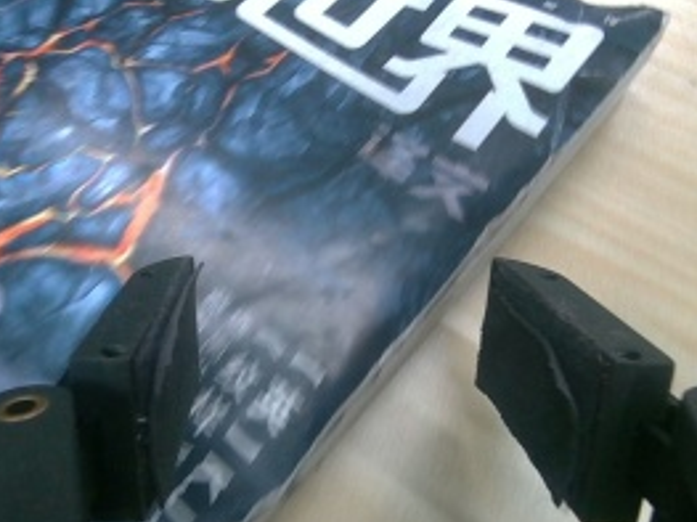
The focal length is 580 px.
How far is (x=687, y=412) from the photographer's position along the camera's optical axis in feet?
0.217

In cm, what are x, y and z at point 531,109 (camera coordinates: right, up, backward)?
(4.1, 3.4, -13.5)

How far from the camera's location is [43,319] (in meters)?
0.109

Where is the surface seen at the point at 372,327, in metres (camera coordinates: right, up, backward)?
(0.004, -0.013, -0.112)

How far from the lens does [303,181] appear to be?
0.125m

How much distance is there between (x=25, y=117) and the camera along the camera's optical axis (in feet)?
0.425

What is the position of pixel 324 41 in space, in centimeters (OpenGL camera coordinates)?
(-0.6, 5.5, -14.3)

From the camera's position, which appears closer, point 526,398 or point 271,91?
point 526,398

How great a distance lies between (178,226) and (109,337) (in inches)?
2.17

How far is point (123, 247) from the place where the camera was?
4.60 inches

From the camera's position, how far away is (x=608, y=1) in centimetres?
16.6

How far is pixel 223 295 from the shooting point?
114 mm

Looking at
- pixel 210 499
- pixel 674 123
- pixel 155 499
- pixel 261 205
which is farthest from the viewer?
pixel 674 123

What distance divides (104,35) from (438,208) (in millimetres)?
95

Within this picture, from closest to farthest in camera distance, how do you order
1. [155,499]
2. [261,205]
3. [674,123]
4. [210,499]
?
[155,499] < [210,499] < [261,205] < [674,123]

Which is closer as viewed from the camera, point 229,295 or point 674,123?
point 229,295

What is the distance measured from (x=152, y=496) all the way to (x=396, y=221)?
7.3 centimetres

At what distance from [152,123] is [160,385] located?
8.0 cm

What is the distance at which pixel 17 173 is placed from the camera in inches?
4.84

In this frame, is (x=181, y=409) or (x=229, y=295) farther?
(x=229, y=295)

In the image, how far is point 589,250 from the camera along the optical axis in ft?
0.436

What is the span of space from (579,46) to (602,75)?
10 millimetres

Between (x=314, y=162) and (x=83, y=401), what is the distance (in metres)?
0.078
